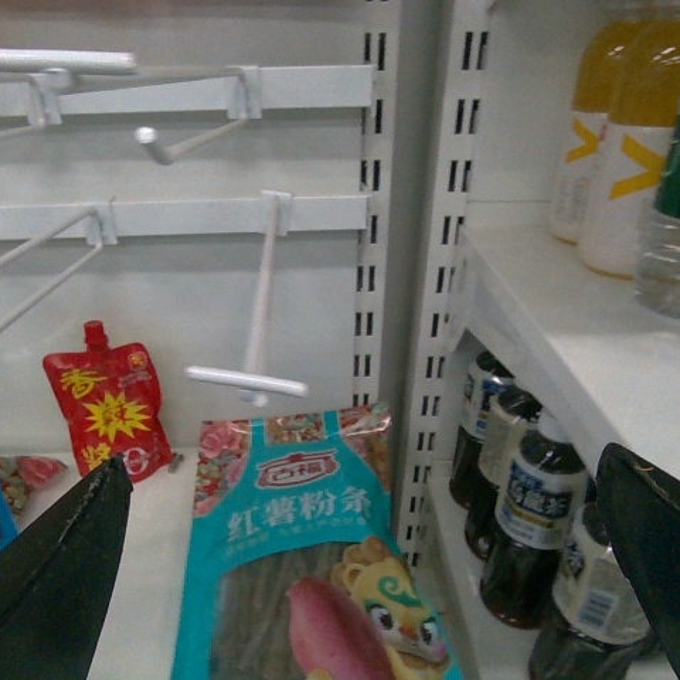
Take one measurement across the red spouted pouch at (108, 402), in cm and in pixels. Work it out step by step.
Physical size: about 9.3 cm
Edges: (65, 418), (159, 385)
Size in pixels = sqrt((159 - 65)^2 + (418 - 385)^2) = 100 px
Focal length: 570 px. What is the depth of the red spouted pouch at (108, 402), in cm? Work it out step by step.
Distance from the camera = focal length * physical size / size in pixels = 570 * 9.3 / 100 = 53.0 cm
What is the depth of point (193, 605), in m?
0.432
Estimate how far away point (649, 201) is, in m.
0.369
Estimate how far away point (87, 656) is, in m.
0.084
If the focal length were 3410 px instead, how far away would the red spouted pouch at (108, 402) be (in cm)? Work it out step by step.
Distance from the camera = focal length * physical size / size in pixels = 3410 * 9.3 / 100 = 317.1 cm
